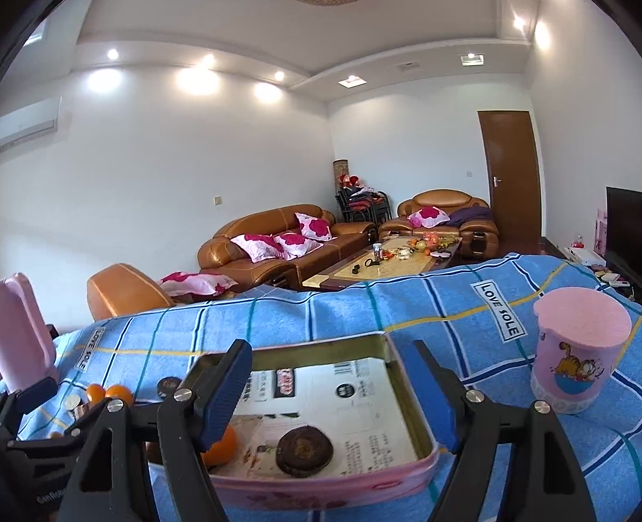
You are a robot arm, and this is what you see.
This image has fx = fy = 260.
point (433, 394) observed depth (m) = 0.08
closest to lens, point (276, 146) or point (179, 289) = point (179, 289)
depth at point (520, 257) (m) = 0.31
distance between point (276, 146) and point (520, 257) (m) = 3.50
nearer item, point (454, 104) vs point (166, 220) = point (166, 220)
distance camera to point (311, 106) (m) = 3.89
